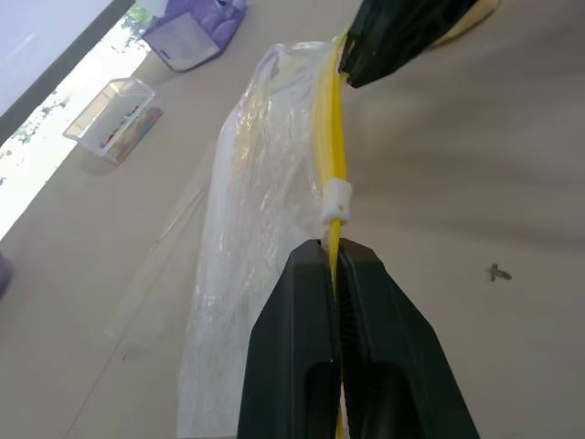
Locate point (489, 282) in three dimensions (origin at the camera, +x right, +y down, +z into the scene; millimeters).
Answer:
(74, 22, 135)

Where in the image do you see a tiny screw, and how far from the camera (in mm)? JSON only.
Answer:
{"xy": [495, 272], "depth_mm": 135}

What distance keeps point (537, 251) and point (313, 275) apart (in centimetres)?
10.3

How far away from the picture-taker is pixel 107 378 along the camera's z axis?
0.228m

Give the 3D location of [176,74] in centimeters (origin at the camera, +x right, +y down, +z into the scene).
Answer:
(-15.7, -20.2, 47.6)

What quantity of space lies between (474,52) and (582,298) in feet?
0.496

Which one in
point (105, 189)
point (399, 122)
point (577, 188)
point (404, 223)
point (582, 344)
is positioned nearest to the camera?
point (582, 344)

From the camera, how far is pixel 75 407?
0.230 metres

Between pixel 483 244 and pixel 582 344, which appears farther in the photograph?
pixel 483 244

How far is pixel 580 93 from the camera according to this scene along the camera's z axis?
6.04 inches

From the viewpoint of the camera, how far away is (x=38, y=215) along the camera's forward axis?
46.4cm

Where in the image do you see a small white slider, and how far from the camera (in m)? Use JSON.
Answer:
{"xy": [337, 198], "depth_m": 0.092}

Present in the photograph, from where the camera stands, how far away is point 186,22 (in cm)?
39.7

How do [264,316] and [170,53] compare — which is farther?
[170,53]

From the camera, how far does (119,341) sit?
240mm

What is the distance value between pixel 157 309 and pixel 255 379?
196mm

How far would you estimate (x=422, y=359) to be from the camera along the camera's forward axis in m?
0.060

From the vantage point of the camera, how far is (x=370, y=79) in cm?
15.3

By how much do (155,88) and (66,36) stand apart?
1.237 feet
